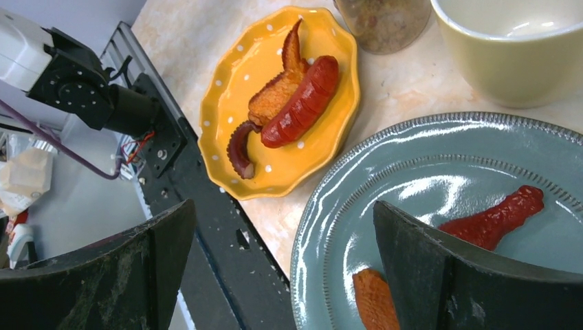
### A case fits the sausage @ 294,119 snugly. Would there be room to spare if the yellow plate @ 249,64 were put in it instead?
No

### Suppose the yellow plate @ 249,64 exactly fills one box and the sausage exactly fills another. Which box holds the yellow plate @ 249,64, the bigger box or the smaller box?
The bigger box

